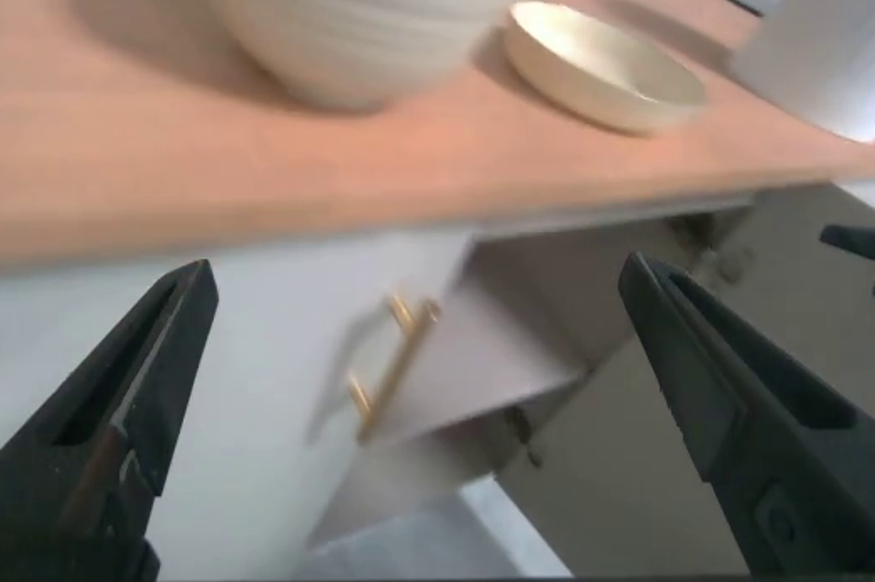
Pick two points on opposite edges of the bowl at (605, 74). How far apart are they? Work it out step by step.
True span ~ 12.9 cm
Edge pixels: (504, 31), (696, 114)
Apparent span = sqrt((696 - 504)**2 + (114 - 31)**2) = 209 px
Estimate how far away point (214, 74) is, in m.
0.211
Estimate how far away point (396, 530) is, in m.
0.932
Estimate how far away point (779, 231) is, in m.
0.521
